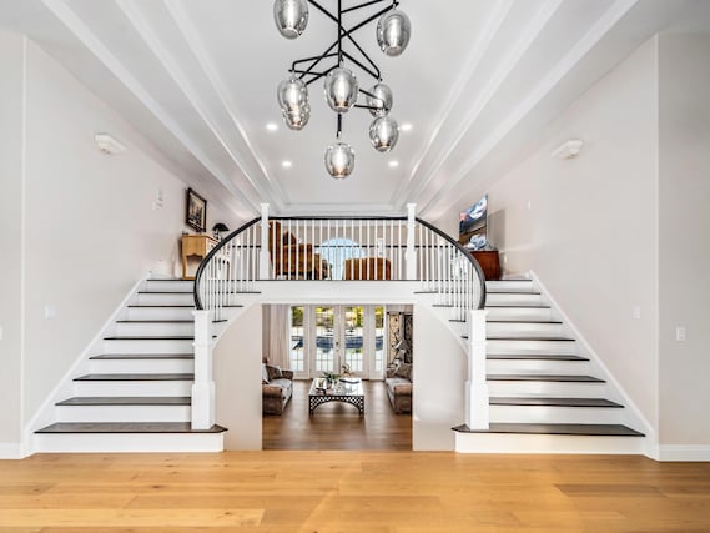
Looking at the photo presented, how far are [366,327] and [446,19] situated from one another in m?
8.68

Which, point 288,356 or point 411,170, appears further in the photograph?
point 288,356

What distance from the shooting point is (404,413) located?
773 centimetres

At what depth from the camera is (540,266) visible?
5.76 meters

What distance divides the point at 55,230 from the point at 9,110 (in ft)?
3.28

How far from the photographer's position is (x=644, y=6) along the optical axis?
3.02 meters

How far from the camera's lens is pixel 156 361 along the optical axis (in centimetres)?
440

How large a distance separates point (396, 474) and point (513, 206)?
4.84 m

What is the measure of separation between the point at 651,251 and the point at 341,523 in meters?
3.10

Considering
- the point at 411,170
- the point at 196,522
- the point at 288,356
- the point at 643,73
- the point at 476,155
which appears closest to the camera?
the point at 196,522

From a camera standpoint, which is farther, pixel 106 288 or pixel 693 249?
pixel 106 288

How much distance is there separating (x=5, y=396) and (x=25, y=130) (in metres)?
2.08

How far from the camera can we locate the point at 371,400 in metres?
8.91

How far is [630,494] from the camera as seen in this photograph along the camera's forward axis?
282 centimetres

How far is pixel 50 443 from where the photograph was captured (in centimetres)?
338

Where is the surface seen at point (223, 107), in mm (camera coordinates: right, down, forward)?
(-1602, -1933, 5186)

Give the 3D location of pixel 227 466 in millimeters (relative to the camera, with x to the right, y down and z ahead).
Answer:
(-949, 1484, 3163)

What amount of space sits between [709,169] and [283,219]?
437 cm

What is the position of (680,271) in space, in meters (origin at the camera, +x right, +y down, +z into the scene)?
(2.53, 0.04, 3.43)

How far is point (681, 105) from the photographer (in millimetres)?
3475

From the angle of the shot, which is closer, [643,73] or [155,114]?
[643,73]

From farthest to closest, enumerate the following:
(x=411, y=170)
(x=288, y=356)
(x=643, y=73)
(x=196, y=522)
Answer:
(x=288, y=356) > (x=411, y=170) > (x=643, y=73) > (x=196, y=522)

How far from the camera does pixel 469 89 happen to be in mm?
4745
